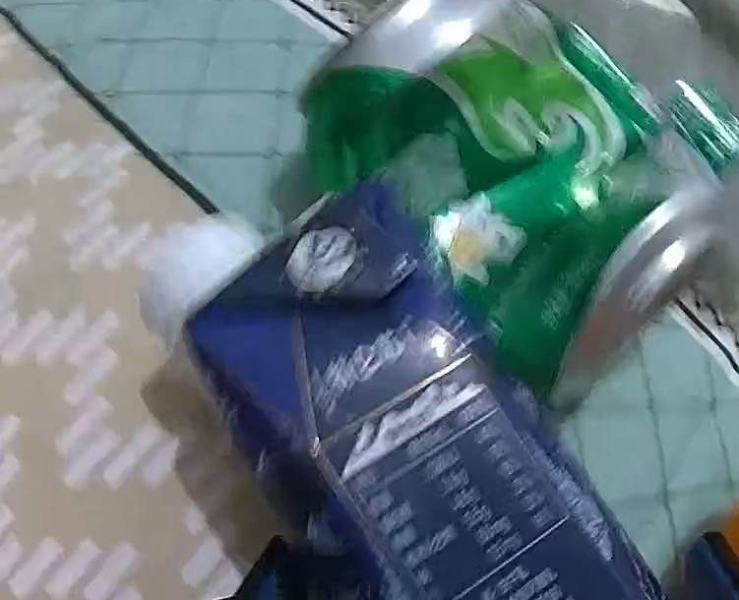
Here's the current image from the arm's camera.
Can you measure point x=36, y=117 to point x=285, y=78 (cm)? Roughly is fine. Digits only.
8

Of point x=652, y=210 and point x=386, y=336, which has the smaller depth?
point x=386, y=336

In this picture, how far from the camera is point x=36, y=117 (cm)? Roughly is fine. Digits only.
16

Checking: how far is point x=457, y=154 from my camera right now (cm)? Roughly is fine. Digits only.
13

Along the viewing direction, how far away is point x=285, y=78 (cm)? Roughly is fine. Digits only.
19

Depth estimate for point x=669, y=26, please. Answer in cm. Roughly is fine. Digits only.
15

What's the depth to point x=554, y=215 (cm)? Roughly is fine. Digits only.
13

